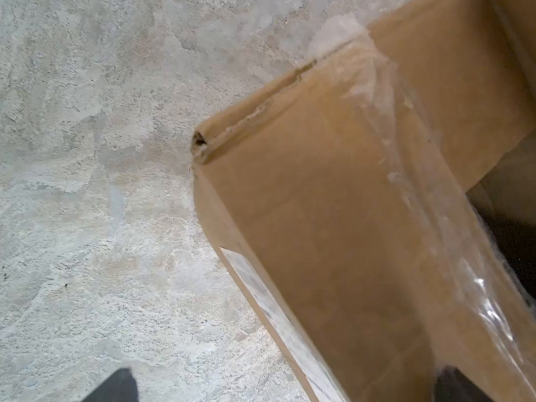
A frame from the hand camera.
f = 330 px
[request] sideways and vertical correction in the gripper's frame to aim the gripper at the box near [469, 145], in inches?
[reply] Go 2.6 in right and 2.0 in up.
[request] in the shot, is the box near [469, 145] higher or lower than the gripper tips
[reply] The box near [469, 145] is higher in the shot.
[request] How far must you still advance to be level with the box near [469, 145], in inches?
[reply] Estimated 1.8 in.
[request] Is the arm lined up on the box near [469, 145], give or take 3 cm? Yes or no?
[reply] no
